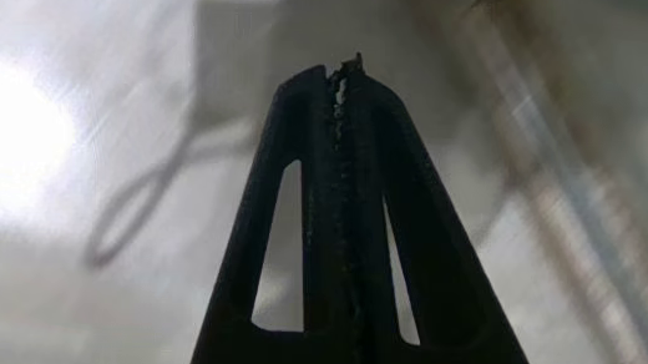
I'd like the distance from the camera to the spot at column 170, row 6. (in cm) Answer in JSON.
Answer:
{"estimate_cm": 38.1}
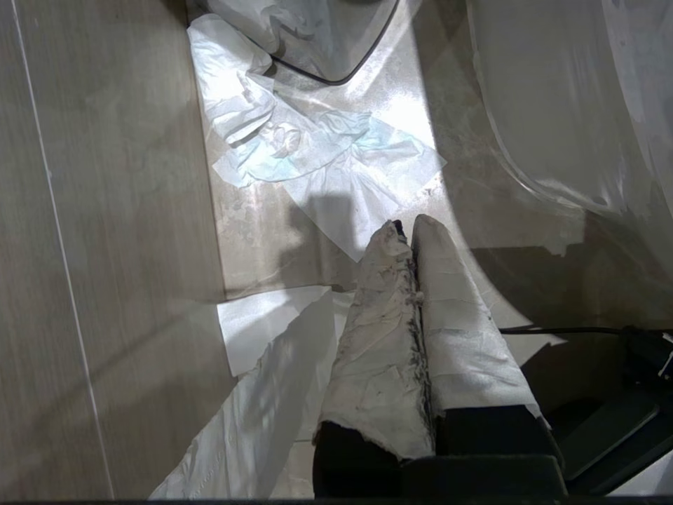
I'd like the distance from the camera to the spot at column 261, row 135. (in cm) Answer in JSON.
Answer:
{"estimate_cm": 57.1}
